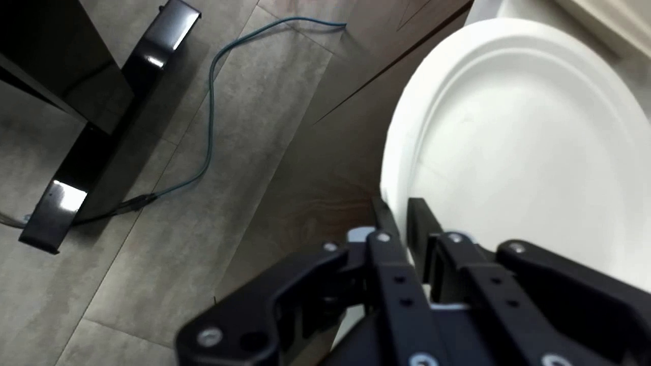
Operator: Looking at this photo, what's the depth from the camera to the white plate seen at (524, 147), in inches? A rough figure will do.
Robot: 8 in
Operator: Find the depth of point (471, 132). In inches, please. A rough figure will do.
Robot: 8 in
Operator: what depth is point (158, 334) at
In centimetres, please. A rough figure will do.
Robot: 90 cm
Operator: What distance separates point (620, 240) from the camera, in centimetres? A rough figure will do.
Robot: 22 cm
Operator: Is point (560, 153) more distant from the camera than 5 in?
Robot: yep
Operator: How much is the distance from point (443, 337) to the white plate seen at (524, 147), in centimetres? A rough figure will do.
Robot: 16 cm
